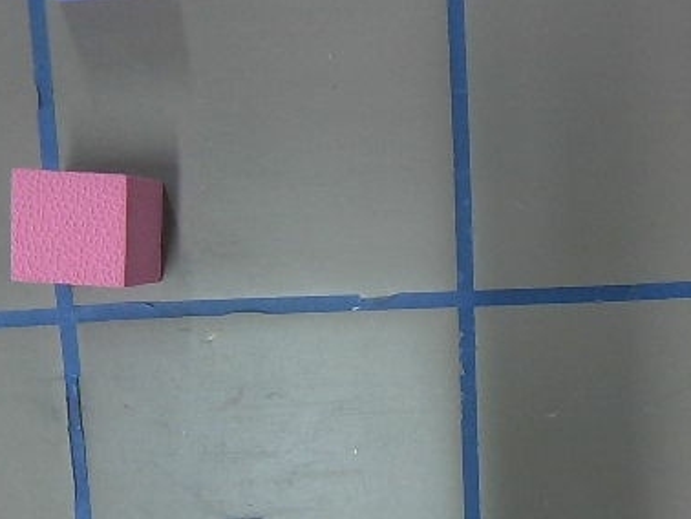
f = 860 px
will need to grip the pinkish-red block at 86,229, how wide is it About 7.9 centimeters.
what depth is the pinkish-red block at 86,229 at About 44.8 centimeters.
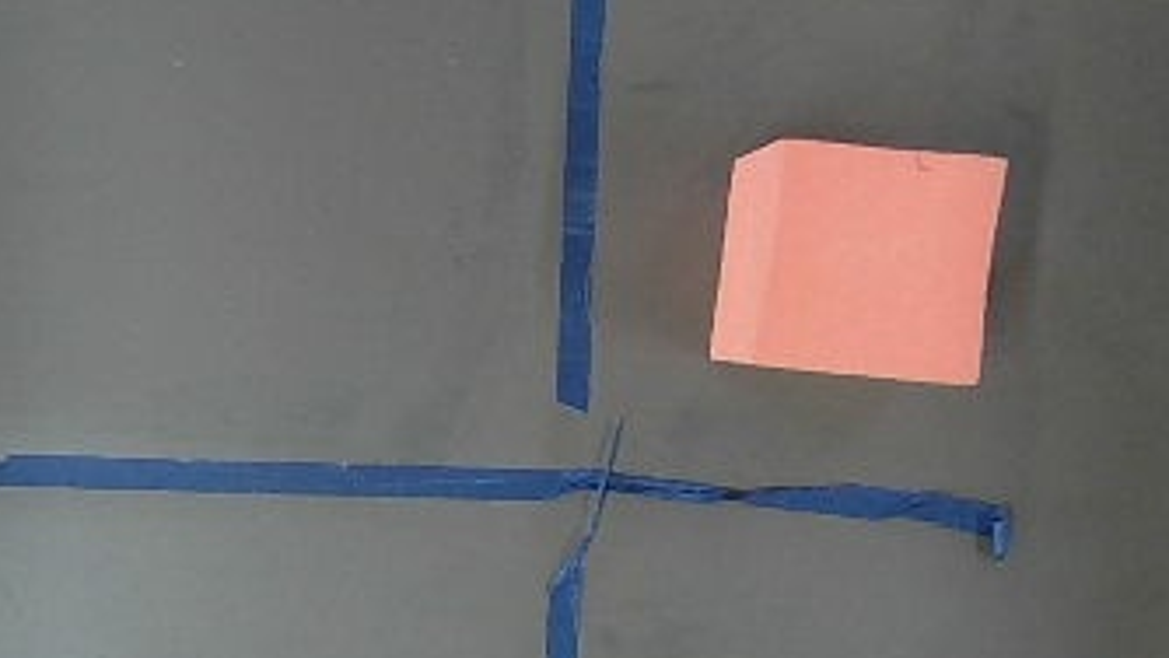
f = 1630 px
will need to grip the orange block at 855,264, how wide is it About 7.4 centimeters.
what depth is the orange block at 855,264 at About 42.3 centimeters.
